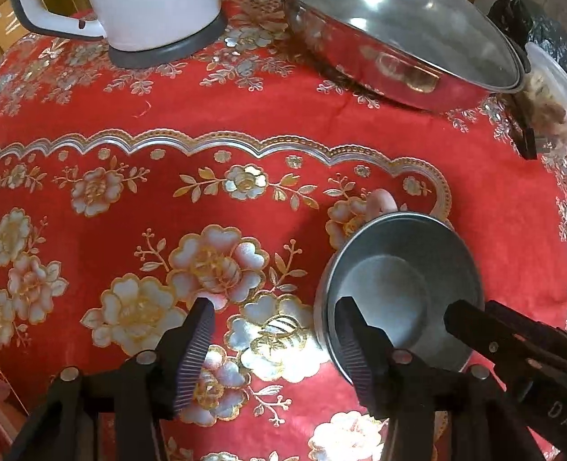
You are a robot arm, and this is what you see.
Looking at this photo, what's the depth of the lidded steel pan at (396, 26)?
=> 0.250 m
Is the surface at (428, 260) out past 0.1 m from the camera? Write 1 for yes and 0 for no.
=> 1
Farther one, the surface at (488, 135) or the surface at (98, 170)?
=> the surface at (488, 135)
